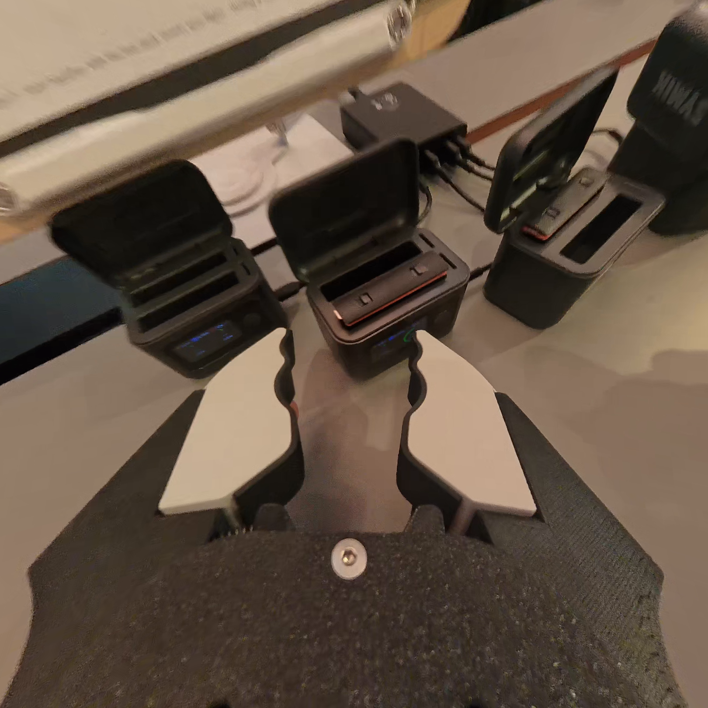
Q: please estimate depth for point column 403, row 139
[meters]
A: 0.124 m
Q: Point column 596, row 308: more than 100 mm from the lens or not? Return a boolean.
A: true
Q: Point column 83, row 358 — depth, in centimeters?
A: 21.1 cm
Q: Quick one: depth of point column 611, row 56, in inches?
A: 12.0 in
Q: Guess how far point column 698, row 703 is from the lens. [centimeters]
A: 10.5 cm
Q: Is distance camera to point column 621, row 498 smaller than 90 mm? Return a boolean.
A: false
